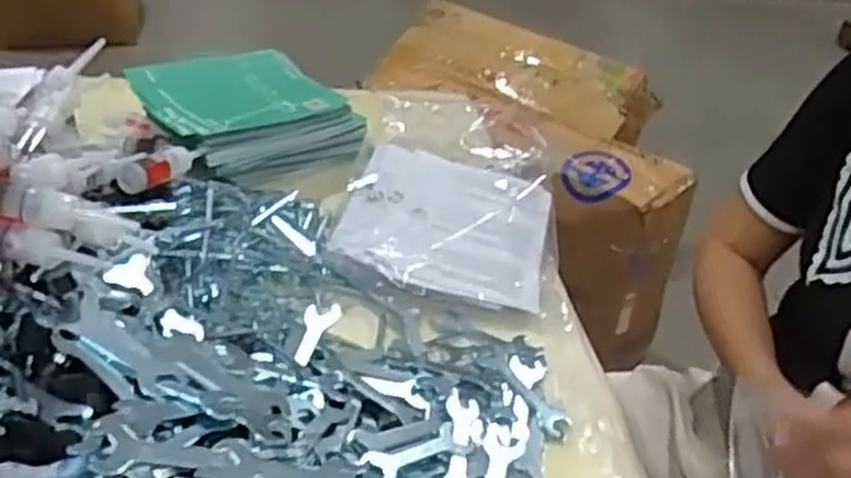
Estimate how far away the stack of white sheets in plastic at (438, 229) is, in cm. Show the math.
Endpoints: (347, 199), (544, 252)
Real size ≈ 19.2 cm
Apparent size = √((544 - 347)² + (252 - 199)²) = 204 px
Focal length ≈ 830 px
Depth = focal length × real size / apparent size = 830 × 19.2 / 204 = 78.1 cm
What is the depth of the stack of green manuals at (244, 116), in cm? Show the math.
Endpoints: (125, 71), (365, 134)
Real size ≈ 26.2 cm
Apparent size = √((365 - 125)² + (134 - 71)²) = 248 px
Depth = focal length × real size / apparent size = 830 × 26.2 / 248 = 87.7 cm
